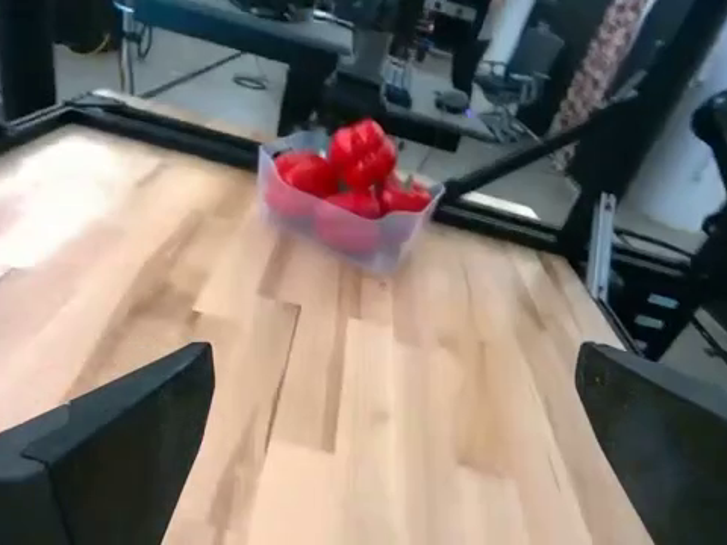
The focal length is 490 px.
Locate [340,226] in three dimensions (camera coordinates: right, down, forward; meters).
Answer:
(-0.026, -0.050, 0.531)

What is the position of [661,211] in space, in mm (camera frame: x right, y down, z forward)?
(2345, -483, 3888)

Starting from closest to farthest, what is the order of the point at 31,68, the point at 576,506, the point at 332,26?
the point at 576,506
the point at 332,26
the point at 31,68

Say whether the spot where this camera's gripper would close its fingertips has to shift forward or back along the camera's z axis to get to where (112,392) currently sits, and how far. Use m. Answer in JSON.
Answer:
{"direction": "back", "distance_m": 0.032}

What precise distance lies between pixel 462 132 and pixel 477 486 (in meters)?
0.827

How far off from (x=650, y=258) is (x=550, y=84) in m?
5.541

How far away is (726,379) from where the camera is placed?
2518 millimetres

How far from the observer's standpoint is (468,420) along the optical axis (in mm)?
388

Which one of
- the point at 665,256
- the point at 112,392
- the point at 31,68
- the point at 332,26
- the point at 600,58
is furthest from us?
the point at 600,58

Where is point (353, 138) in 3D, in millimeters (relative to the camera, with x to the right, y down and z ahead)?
(-11, -151, 554)

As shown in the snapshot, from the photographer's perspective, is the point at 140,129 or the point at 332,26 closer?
the point at 140,129

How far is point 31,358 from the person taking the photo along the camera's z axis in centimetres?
31.9

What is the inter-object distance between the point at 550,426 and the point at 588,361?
0.342 metres

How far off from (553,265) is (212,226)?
469 mm

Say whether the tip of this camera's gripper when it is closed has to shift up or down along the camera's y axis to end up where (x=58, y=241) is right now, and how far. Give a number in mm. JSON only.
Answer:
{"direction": "up", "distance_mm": 48}

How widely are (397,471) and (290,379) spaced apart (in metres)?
0.104

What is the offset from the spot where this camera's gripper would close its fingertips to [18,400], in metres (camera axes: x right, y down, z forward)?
(-0.218, 0.058, 0.182)

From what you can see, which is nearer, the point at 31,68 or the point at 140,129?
the point at 140,129

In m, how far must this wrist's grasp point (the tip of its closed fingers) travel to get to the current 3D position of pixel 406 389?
0.300

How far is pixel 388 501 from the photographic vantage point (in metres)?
0.306

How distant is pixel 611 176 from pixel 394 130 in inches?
18.14

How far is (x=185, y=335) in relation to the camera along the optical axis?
37.8 cm

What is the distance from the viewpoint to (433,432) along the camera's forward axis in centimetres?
36.7

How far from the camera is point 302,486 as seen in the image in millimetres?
298

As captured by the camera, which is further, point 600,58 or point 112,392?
point 600,58

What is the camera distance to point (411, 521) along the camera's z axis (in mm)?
299

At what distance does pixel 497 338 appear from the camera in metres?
0.501
